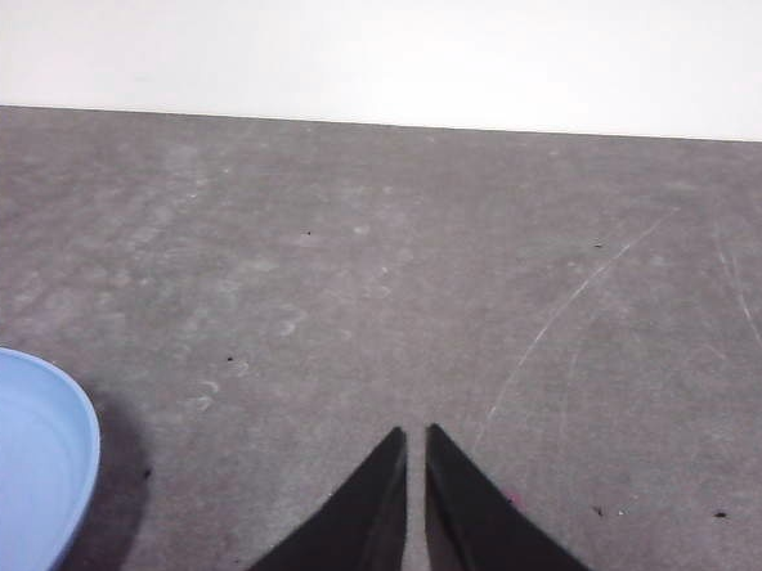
Depth-wise, along the approach, the blue plate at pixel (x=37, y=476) lies in front of the fingers by 10.4 cm.
For a straight-on approach to the blue plate, shift the end effector 16.3 cm left and 8.7 cm down.
